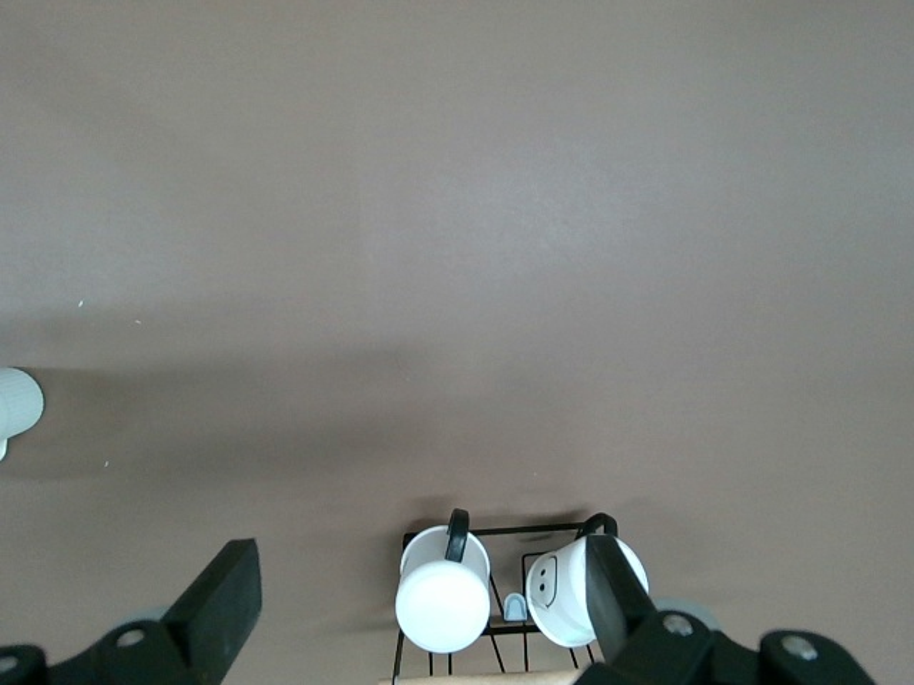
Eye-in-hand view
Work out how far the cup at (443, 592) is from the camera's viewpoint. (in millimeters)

496

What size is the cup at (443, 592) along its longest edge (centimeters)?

11.7

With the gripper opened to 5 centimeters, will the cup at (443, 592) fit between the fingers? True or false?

false

